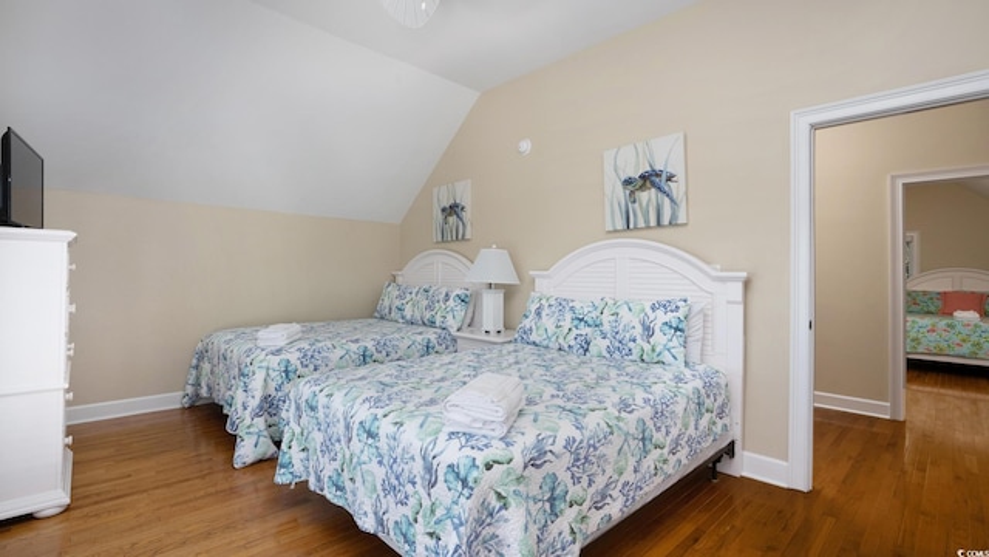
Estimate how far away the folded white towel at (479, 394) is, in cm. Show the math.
Opposite edges: (447, 397), (522, 406)
Actual span ~ 24.3 cm
Span in pixels = sqrt((522 - 447)**2 + (406 - 397)**2) = 76 px
Focal length ~ 440 px
Depth = focal length * actual span / span in pixels = 440 * 24.3 / 76 = 140.7 cm
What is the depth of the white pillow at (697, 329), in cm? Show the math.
Opposite edges: (697, 302), (693, 363)
Actual span ~ 35.4 cm
Span in pixels = sqrt((697 - 693)**2 + (363 - 302)**2) = 61 px
Depth = focal length * actual span / span in pixels = 440 * 35.4 / 61 = 255.3 cm
